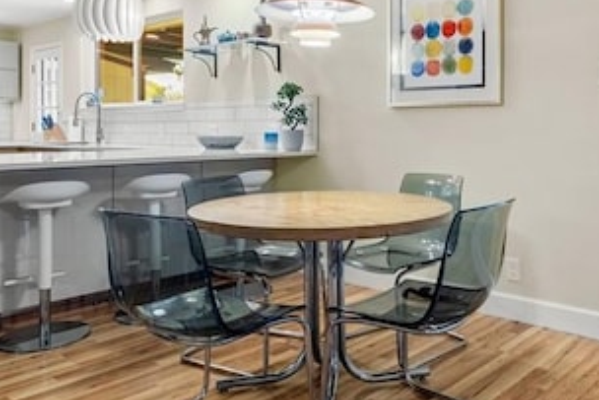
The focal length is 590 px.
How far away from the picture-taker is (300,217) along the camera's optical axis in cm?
201

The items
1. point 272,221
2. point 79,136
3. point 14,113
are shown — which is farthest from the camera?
point 14,113

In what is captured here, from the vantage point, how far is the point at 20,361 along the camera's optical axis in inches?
116

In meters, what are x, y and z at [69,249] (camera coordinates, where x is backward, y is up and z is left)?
(-3.66, -0.27, 1.31)

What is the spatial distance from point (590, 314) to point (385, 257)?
112cm

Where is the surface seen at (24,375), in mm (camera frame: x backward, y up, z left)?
(-2784, -742, 1159)

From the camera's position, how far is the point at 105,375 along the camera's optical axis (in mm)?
2742

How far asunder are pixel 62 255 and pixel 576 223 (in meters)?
2.88

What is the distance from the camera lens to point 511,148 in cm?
314

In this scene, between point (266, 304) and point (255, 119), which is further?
point (255, 119)

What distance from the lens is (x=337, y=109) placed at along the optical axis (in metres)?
4.08

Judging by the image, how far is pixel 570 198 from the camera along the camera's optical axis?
9.59 feet

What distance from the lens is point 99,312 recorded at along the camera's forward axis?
372cm

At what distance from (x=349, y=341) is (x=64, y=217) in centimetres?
183

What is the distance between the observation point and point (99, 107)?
6125mm

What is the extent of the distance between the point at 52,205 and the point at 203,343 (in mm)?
1619

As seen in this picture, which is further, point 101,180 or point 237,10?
point 237,10

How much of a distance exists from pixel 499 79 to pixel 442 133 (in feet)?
1.63

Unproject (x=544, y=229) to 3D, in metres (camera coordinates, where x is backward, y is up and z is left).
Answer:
(-3.05, -0.16, -1.33)

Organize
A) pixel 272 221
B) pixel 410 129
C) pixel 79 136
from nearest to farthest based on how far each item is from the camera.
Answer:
pixel 272 221 → pixel 410 129 → pixel 79 136

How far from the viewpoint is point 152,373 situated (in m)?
2.73

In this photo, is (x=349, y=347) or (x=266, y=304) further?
(x=349, y=347)

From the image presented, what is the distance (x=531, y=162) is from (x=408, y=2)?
1.27 m
